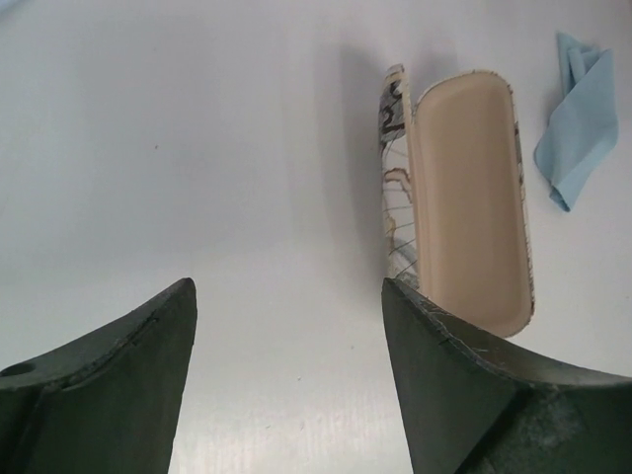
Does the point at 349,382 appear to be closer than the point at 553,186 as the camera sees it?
Yes

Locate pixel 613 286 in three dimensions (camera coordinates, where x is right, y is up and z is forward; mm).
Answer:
(229, -38, 336)

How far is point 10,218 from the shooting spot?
0.662 feet

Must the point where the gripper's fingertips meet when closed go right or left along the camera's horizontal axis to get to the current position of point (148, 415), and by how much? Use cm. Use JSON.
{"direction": "left", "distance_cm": 2.9}

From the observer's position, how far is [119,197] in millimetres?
220

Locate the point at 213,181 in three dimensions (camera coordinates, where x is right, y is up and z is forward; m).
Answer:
(-0.058, 0.031, 0.237)

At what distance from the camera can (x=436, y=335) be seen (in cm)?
9.5

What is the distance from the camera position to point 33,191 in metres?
0.206

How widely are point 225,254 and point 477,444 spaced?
18.3 cm

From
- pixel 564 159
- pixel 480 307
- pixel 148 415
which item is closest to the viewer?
pixel 148 415

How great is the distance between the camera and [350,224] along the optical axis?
10.41 inches

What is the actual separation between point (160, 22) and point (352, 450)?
0.891ft

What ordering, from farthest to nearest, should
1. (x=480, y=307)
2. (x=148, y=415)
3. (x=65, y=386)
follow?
(x=480, y=307)
(x=148, y=415)
(x=65, y=386)

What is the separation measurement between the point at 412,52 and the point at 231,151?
0.142m

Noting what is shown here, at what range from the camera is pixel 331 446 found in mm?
251

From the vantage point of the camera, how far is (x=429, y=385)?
3.94 inches

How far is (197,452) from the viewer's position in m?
0.225

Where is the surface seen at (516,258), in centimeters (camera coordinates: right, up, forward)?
(11.2, -1.2, 24.4)

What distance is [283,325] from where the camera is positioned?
24.6 cm

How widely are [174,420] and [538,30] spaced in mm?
360

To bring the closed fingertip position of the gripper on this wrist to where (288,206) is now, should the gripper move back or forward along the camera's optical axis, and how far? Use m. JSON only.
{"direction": "forward", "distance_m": 0.103}

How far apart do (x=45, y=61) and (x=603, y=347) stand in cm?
41.4

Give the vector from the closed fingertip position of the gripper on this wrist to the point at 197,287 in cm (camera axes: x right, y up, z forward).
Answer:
(-5.5, -0.9, 8.2)

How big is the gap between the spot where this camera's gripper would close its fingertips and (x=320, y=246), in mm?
109

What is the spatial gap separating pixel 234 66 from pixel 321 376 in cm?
18.9

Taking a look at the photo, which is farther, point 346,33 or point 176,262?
point 346,33

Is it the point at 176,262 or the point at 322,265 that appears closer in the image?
the point at 176,262
